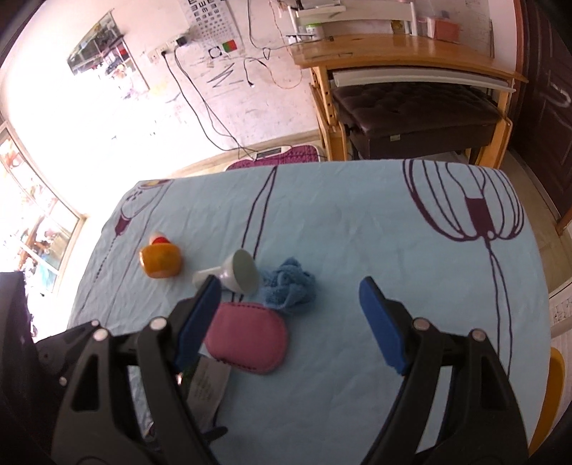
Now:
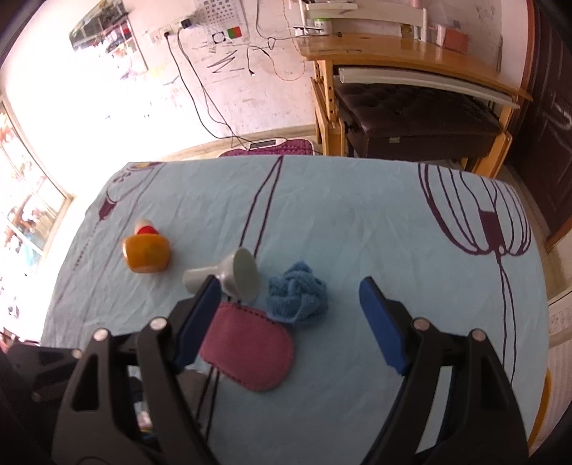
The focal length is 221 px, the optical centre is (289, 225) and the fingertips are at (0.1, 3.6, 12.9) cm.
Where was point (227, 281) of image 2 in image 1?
[229, 279]
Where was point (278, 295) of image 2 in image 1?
[270, 286]
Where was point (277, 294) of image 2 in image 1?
[269, 285]
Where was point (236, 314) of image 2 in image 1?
[237, 307]
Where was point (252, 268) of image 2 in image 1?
[251, 267]
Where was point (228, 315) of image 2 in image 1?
[230, 308]
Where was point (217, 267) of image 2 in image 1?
[220, 267]
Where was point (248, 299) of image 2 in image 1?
[249, 293]
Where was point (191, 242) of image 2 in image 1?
[199, 248]
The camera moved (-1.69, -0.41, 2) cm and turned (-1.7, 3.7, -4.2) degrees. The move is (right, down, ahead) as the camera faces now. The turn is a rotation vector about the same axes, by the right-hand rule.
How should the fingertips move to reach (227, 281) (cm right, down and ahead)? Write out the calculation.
Match in image 1: (229, 279)
Lens distortion: small
With the camera's turn undone = (229, 279) rotated by (1.7, -3.7, 4.2) degrees = (210, 268)
Shift in x = 210 - 227 = -17 px
Pixels from centre = 210 - 289 = -79 px
Depth = (focal length * move right - pixels from centre * move ahead) / shift = (221 * (-1.69) - (-79) * 2) / (-17) = (-373.49 - (-158)) / (-17) = -215.49 / (-17) = 12.7 cm
Right of the camera ≈ -3.7 cm
Down from the camera ≈ 3.4 cm
Offset = (right, down, depth) - fingertips = (-3.7, 3.4, 12.7) - (0.1, 3.6, 12.9) = (-3.8, -0.2, -0.2) cm
Is that point where the fingertips would close? maybe
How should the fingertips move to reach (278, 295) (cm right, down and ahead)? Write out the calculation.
Match in image 1: (270, 286)
Lens distortion: small
With the camera's turn undone = (270, 286) rotated by (1.7, -3.7, 4.2) degrees = (252, 277)
Shift in x = 252 - 278 = -26 px
Pixels from centre = 252 - 289 = -37 px
Depth = (focal length * move right - pixels from centre * move ahead) / shift = (221 * (-1.69) - (-37) * 2) / (-26) = (-373.49 - (-74)) / (-26) = -299.49 / (-26) = 11.5 cm
Right of the camera ≈ -0.6 cm
Down from the camera ≈ 3.8 cm
Offset = (right, down, depth) - fingertips = (-0.6, 3.8, 11.5) - (0.1, 3.6, 12.9) = (-0.7, 0.2, -1.4) cm
Is that point where the fingertips would close? yes
